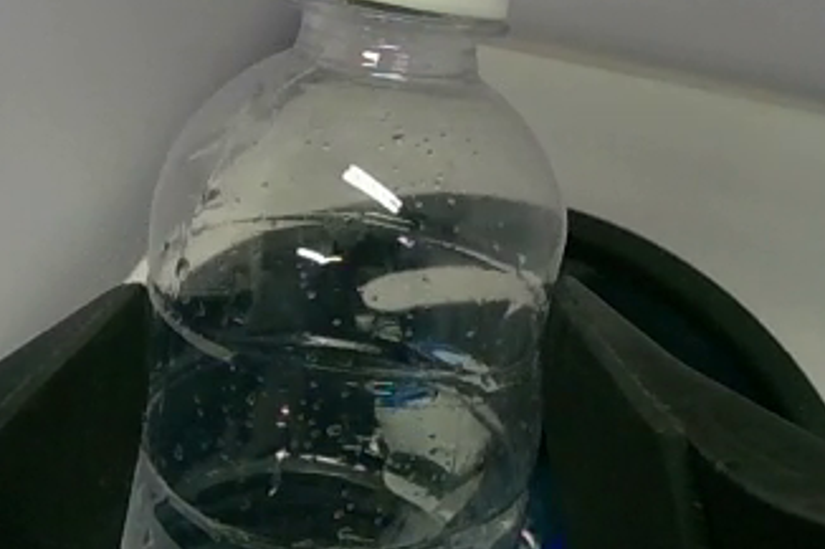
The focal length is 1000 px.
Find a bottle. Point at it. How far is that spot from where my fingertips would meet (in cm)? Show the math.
Where the fingertips would meet: at (344, 306), depth ≈ 14.9 cm
Bottle: at (360, 218), depth ≈ 12.4 cm
Ahead = object depth − fingertip depth = 12.4 − 14.9 = -2.5 cm
Right of the fingertips ≈ 0.3 cm
Down from the fingertips ≈ -1.4 cm
Total distance = √(ahead² + right² + down²) = √((-2.5)² + 0.3² + (-1.4)²) = 2.9 cm
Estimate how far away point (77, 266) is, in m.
0.61
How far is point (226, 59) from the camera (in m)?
0.66
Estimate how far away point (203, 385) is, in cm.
12.8
